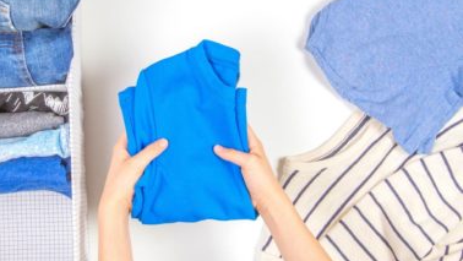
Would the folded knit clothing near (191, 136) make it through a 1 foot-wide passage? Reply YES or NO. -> YES.
